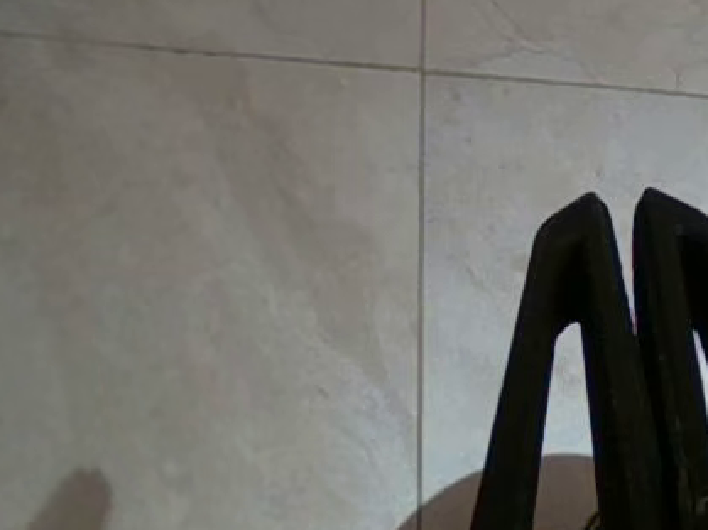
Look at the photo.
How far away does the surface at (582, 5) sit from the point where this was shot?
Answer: around 827 mm
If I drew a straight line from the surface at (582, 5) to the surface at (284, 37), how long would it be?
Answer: around 225 mm
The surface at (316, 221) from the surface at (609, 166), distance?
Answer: around 213 mm
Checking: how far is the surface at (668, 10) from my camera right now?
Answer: around 832 mm
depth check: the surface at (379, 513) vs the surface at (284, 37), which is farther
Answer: the surface at (284, 37)
